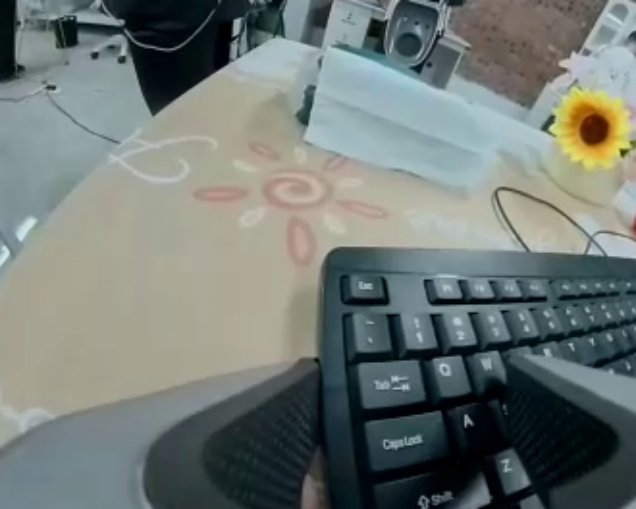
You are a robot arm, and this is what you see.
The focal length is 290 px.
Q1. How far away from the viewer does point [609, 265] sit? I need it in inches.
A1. 5.8 in.

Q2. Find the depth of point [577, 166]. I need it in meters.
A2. 0.256 m.

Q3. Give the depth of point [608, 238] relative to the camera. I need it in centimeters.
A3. 22.7 cm.

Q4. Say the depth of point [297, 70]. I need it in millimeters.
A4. 344 mm.

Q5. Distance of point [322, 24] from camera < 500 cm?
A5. Yes.

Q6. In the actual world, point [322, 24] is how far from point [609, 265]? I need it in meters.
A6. 3.188 m.

